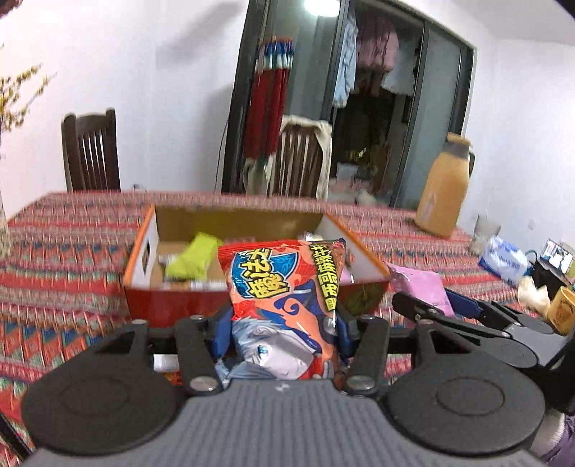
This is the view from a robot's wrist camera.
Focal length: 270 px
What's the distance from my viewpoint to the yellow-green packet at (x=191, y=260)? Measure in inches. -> 14.0 inches
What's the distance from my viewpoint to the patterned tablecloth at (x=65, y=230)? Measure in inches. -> 16.7 inches
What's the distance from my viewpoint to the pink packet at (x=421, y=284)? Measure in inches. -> 8.8 inches
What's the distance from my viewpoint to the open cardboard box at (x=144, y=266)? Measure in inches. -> 12.7 inches
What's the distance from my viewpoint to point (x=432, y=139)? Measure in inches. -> 91.1 inches
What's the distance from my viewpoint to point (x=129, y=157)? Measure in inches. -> 52.3 inches
